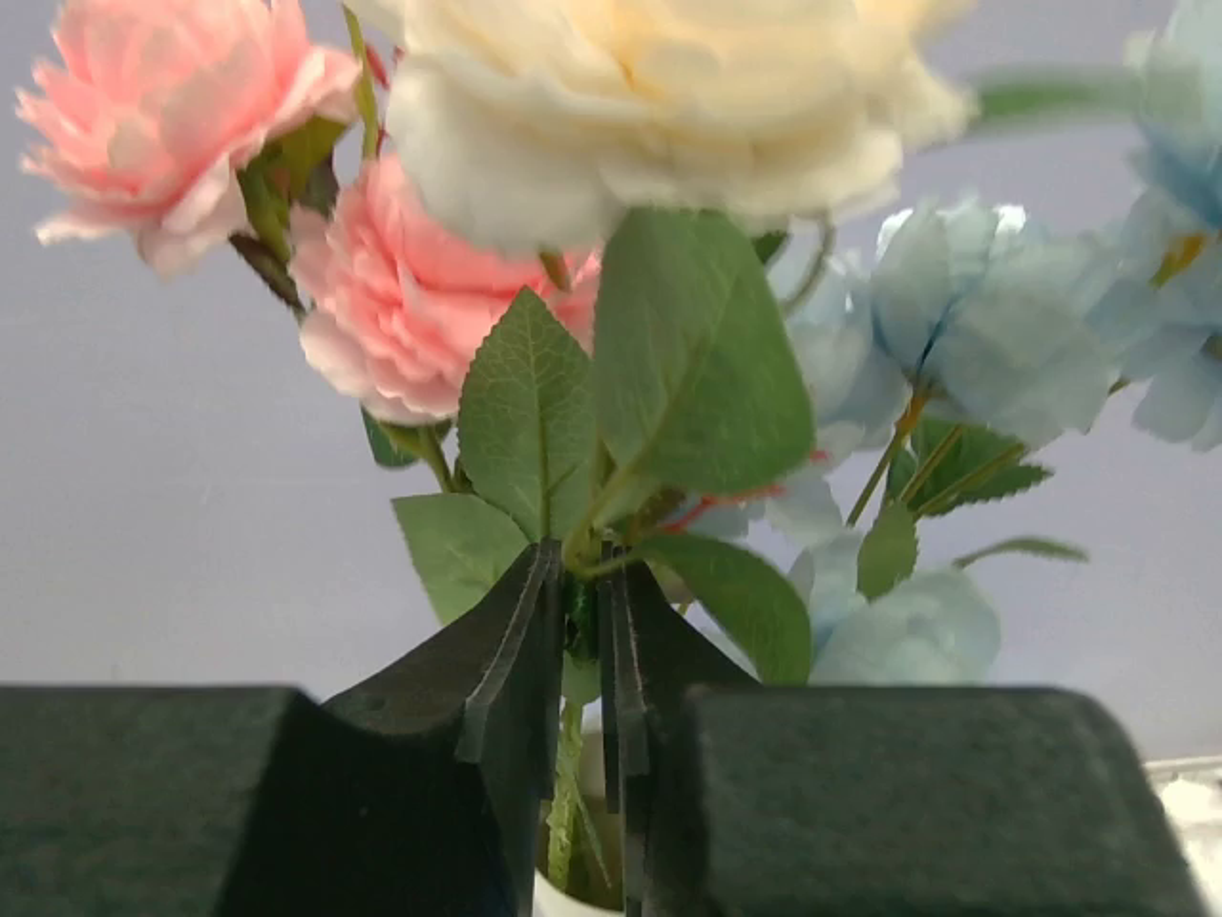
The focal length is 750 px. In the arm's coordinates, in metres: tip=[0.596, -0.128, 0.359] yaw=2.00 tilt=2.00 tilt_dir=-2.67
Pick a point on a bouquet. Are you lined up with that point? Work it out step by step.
Bouquet: at (531, 142)
Spot straight below the gripper: (555, 877)
Offset right in the image ≈ -0.011 m
Offset up in the image ≈ -0.018 m, after correcting for the viewing angle (in raw pixels, the point is above the landing spot)
Image right, in the arm's axes = (cos(yaw), sin(yaw)) = (cos(2.00), sin(2.00)) = (-0.416, 0.909)
Image up, in the arm's axes = (-sin(yaw), cos(yaw)) = (-0.909, -0.416)
Move = offset right × image right + offset up × image up = -0.011 × (-0.416, 0.909) + (-0.018) × (-0.909, -0.416) = (0.021, -0.003) m
New position = tip + move = (0.596, -0.128) + (0.021, -0.003) = (0.617, -0.131) m
Distance to move = √(0.021² + (-0.003)²) = 0.021 m
Lined up (within 0.02 m)? 0.021 ≥ 0.02, so no
